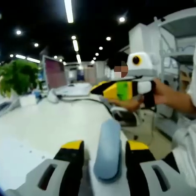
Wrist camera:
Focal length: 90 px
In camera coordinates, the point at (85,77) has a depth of 636 cm.
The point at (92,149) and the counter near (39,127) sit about 15 cm from each other.
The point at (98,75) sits 631 cm from the camera.
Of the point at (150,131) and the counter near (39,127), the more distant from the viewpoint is the point at (150,131).
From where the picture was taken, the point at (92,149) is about 12 cm away.
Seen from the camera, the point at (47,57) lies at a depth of 45 cm.
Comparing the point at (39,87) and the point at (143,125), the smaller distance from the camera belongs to the point at (39,87).
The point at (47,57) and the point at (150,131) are 180 cm apart.
